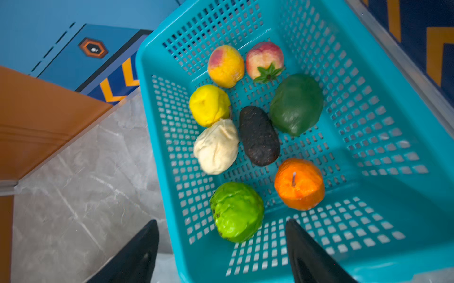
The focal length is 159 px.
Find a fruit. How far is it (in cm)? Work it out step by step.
Pixel: (259, 136)
Edges: (247, 106), (269, 164)
Span in pixels = √((269 − 247)² + (164 − 106)²) = 62 px
Actual span ≈ 8.6 cm
Distance = focal length × actual span / span in pixels = 159 × 8.6 / 62 = 22.1 cm
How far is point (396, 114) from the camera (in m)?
0.133
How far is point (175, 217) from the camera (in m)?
0.194
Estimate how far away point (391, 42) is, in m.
0.259
